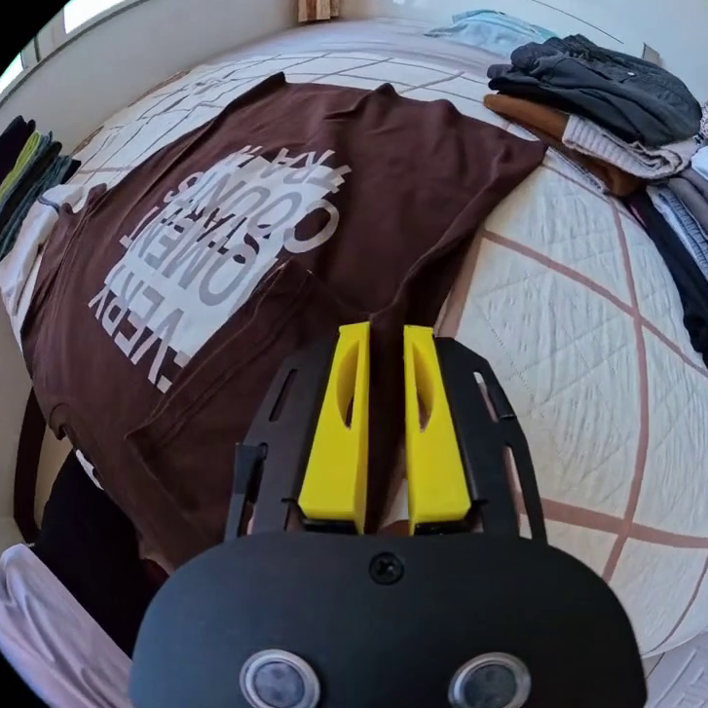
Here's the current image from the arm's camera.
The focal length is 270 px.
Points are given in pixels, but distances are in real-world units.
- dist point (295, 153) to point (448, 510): 28.8 centimeters.
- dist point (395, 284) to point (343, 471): 12.0 centimeters.
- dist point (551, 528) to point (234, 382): 19.5 centimeters.
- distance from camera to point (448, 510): 5.6 centimeters.
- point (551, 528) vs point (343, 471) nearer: Point (343, 471).
